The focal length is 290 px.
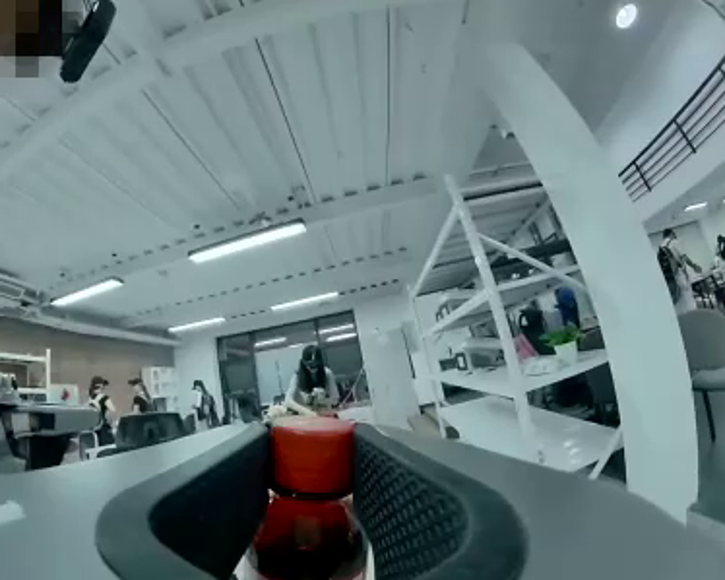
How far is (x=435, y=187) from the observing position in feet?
9.356

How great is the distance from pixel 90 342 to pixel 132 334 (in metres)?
0.799

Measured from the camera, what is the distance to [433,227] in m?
3.830

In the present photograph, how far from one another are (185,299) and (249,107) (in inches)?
153.89

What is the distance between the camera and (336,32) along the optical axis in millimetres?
1281

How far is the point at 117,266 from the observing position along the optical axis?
2.799 m

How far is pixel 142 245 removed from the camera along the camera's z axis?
2.633 metres

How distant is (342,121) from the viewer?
6.368 ft

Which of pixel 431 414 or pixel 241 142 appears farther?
pixel 431 414

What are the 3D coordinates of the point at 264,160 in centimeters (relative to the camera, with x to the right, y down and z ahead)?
(-75.4, -103.2, 209.1)

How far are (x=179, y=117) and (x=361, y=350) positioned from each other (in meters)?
4.933

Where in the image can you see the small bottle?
[309, 561]

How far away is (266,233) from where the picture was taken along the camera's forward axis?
8.062ft

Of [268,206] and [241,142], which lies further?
[268,206]

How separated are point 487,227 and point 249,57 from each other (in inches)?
66.99

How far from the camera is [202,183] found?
209.8cm

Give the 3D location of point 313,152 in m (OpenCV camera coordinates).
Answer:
(-0.374, -1.105, 2.172)
